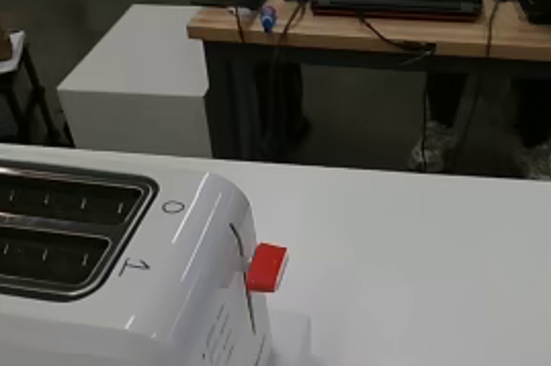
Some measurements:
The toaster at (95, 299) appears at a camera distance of 12.5 inches.
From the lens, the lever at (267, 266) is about 15.5 inches away.
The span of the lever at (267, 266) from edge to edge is 0.9 inches.
